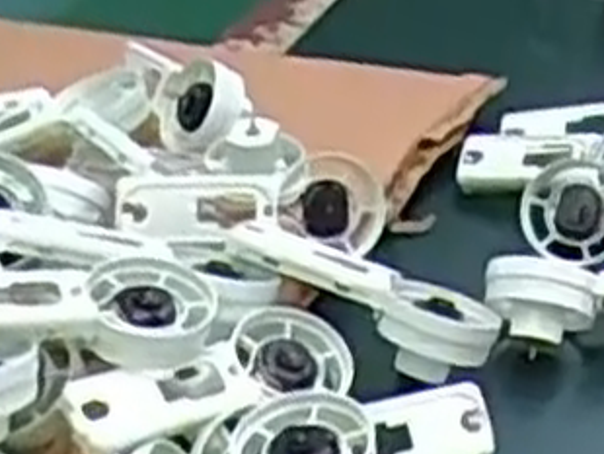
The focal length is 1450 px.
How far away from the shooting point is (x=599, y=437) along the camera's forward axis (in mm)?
467

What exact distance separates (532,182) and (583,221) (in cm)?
2.8

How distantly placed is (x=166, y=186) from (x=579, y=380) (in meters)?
0.155

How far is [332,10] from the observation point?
2.445 ft

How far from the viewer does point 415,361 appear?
46.2cm

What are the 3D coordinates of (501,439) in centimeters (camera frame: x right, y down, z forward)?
(6.2, 6.6, 44.5)

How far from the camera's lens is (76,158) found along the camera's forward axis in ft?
1.883

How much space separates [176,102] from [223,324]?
14.7cm

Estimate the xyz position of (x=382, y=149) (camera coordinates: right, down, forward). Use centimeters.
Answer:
(3.7, -3.6, 66.8)

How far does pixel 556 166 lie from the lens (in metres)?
0.542

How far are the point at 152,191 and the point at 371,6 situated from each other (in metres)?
0.292

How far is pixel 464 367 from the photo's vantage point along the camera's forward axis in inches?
18.19

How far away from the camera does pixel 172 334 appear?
43.0cm

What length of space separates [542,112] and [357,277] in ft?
0.443

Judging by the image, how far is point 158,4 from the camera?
55.64 inches

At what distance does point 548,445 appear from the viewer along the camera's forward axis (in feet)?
1.474

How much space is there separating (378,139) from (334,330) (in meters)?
0.213

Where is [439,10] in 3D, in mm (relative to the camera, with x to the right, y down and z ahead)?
(72, -113, 754)
